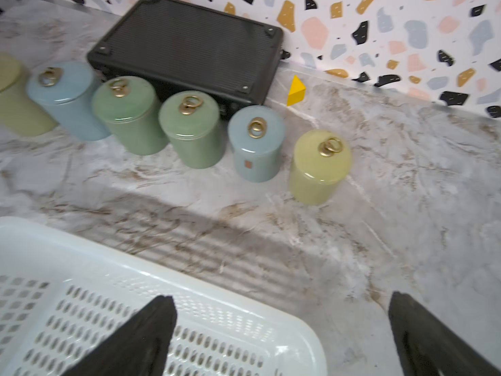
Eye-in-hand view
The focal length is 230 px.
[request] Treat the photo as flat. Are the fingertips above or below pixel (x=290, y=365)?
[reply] In the photo, the fingertips are above pixel (x=290, y=365).
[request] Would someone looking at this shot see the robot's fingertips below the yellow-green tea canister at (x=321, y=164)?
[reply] Yes.
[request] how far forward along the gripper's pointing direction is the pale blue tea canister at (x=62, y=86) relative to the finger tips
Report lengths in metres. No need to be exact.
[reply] About 0.26 metres, forward only.
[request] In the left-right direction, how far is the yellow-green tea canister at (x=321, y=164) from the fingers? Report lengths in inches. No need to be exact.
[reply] Something like 2 inches to the right.
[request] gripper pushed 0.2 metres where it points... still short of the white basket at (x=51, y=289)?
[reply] No
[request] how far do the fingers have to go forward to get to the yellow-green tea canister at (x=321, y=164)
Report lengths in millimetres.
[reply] 209 millimetres along the approach axis.
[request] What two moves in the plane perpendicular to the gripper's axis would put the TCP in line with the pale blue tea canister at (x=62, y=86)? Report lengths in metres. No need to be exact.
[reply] You'd move 0.30 metres to the left and 0.05 metres up.
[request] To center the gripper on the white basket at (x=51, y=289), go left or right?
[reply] That's left.
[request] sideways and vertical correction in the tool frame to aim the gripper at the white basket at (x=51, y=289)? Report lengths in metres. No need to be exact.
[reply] In the end effector's frame, pointing the fingers straight at the white basket at (x=51, y=289) calls for a shift of 0.28 metres to the left and 0.15 metres down.
